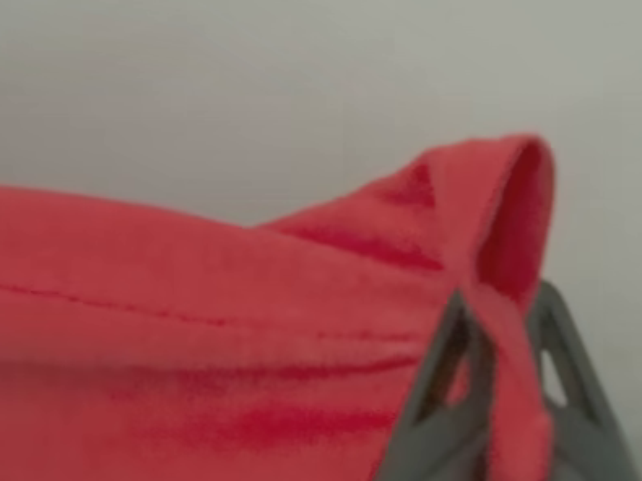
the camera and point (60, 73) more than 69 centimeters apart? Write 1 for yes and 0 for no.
0
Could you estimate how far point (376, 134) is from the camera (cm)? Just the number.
26
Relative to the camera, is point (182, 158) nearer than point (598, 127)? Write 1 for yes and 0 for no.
0
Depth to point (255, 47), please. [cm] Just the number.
26
